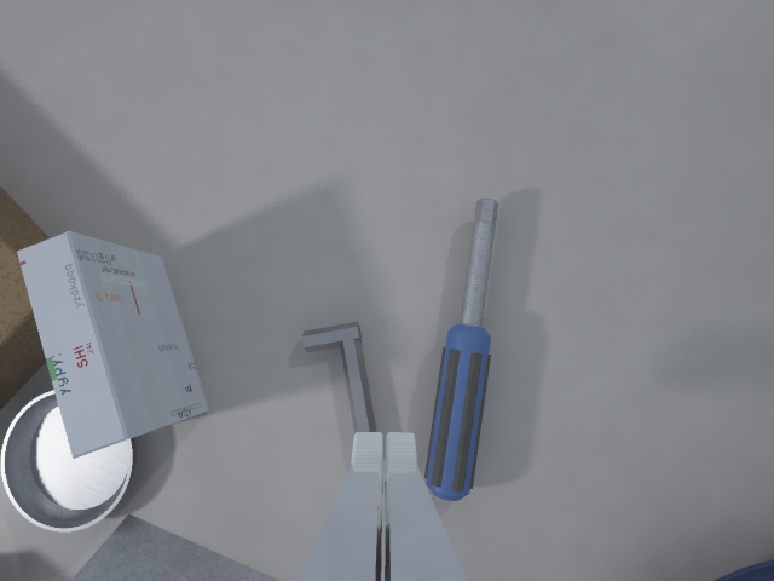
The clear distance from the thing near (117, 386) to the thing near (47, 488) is 1 cm.
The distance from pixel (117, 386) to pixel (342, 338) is 8 cm.
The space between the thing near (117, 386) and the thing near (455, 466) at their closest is 9 cm.
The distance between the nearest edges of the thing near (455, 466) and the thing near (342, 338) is 2 cm.
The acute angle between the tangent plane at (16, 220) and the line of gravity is 0°.
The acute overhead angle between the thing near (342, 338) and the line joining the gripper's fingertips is 79°.
